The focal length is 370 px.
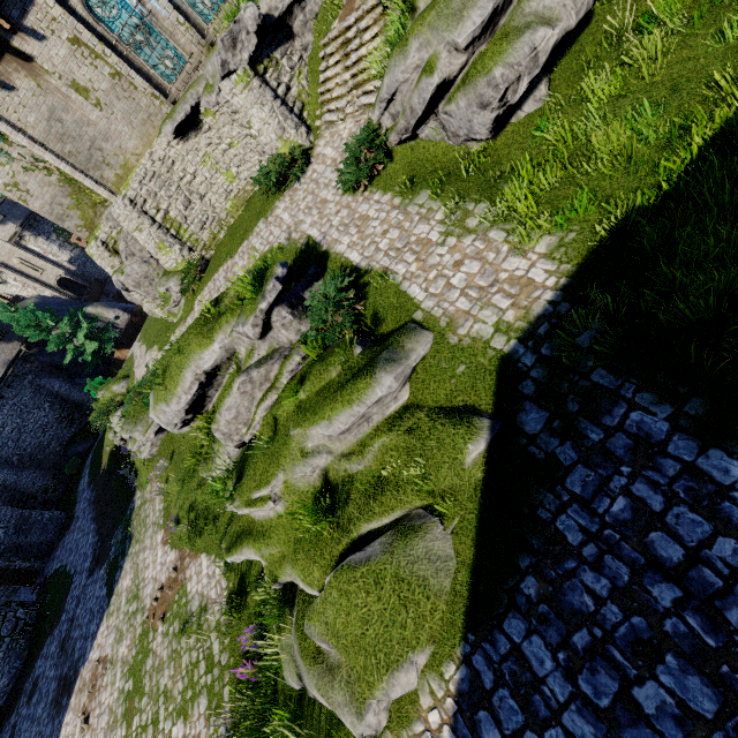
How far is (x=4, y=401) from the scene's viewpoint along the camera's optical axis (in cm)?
3167

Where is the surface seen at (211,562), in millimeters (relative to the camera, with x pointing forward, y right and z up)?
(12414, -5295, -6498)

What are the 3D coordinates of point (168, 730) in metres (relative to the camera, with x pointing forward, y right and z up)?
(10.34, -5.60, -10.13)

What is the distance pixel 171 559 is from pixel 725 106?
62.2ft

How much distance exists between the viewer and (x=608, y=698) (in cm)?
357

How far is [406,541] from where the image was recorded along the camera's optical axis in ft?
17.7

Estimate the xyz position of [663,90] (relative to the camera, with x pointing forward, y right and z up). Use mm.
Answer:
(6137, 4900, 4631)

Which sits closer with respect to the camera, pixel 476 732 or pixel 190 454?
pixel 476 732

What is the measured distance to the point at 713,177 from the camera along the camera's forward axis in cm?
487

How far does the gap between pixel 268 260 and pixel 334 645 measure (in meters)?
8.84

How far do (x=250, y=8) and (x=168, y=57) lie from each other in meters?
6.31

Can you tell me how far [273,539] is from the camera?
7.55 m

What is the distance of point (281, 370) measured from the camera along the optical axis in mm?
9188

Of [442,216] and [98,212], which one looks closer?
[442,216]

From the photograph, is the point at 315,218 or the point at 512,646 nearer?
the point at 512,646

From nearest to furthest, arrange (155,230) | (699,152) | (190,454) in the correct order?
(699,152) → (190,454) → (155,230)

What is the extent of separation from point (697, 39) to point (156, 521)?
2204 centimetres

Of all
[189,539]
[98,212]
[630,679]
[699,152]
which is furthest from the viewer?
[98,212]

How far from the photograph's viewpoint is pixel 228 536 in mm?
9383

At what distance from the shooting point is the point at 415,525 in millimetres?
5512

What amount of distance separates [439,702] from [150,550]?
1564 centimetres

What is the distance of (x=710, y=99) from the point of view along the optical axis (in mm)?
5492

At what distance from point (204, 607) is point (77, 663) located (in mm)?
10054
